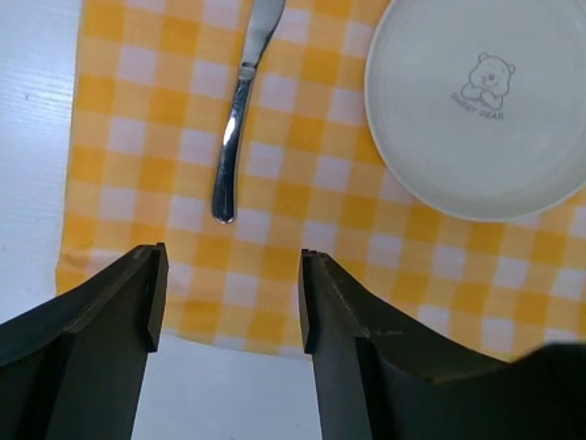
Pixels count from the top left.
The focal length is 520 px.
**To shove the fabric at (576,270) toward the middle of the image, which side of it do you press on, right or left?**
right

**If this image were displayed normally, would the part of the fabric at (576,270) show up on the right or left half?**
right

